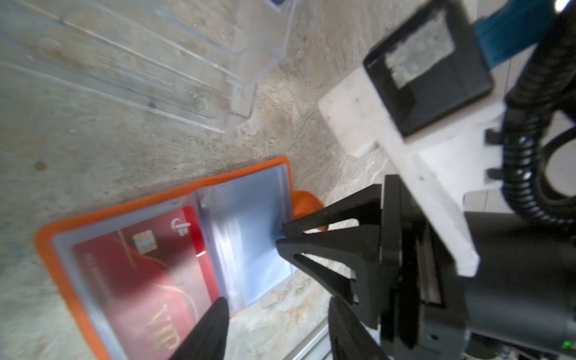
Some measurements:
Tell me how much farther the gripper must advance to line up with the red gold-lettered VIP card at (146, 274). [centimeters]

2.5

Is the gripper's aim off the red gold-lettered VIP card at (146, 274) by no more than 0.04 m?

no

